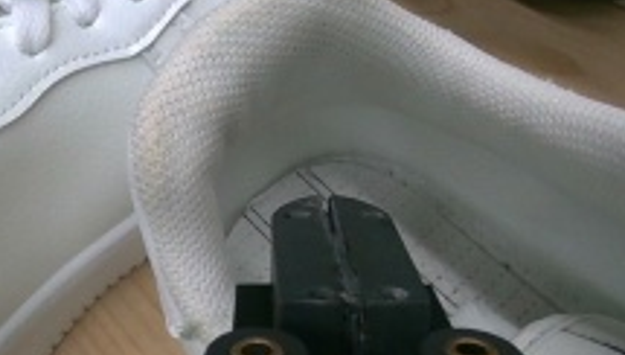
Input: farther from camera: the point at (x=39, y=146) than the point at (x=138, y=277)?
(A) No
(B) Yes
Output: (A)
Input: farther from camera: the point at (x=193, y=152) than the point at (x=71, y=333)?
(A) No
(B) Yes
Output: (A)
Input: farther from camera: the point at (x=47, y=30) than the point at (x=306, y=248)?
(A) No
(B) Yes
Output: (B)
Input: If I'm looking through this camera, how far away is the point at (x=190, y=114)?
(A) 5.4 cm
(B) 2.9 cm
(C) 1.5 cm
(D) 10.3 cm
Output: (D)
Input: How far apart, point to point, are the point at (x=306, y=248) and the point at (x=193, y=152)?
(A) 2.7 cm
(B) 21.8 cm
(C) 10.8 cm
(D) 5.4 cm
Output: (A)
